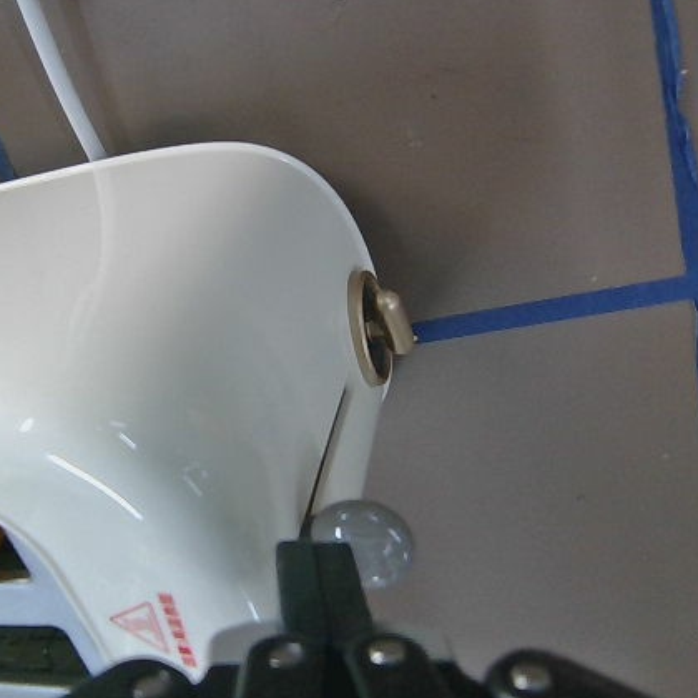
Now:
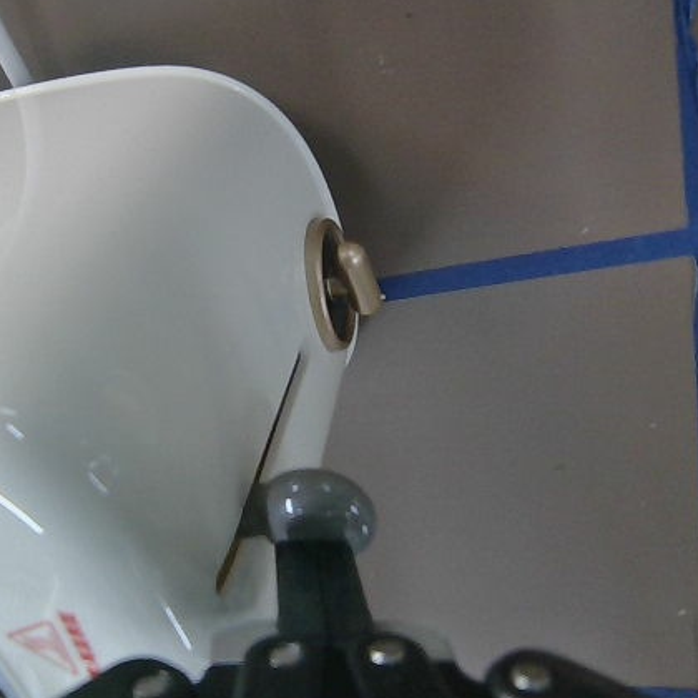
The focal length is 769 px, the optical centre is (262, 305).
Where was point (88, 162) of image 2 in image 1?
[168, 226]
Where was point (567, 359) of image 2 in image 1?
[583, 395]
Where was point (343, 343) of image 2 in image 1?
[381, 379]
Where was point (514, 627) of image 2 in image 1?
hidden
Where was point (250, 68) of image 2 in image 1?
[296, 143]
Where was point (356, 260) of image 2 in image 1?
[392, 306]
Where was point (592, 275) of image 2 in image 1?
[602, 318]
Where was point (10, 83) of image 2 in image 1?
[87, 158]
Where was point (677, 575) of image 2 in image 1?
[696, 600]
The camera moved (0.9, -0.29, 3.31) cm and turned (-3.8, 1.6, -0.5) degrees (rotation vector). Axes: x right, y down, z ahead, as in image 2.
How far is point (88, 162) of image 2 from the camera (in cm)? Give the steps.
In image 1: (168, 226)
Lens distortion: small
Corrected for the turn = (168, 226) rotated by (3.8, -1.6, 0.5) degrees = (146, 173)
Shift in x = 146 − 88 = 58 px
Pixels from centre = 146 − 262 = -116 px
Depth = (focal length × move right − pixels from centre × move ahead) ÷ shift = (769 × 0.9 − (-116) × 3.31) ÷ 58 = (692.1 − (-383.96)) ÷ 58 = 1076.06 ÷ 58 = 18.6 cm
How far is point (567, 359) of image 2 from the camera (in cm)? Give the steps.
In image 1: (583, 395)
Lens distortion: small
Corrected for the turn = (583, 395) rotated by (3.8, -1.6, 0.5) degrees = (556, 346)
Shift in y = 346 − 359 = -13 px
Pixels from centre = 346 − 305 = 41 px
Depth = (focal length × move down − pixels from centre × move ahead) ÷ shift = (769 × (-0.29) − 41 × 3.31) ÷ (-13) = (-223.01 − 135.71) ÷ (-13) = -358.72 ÷ (-13) = 27.6 cm
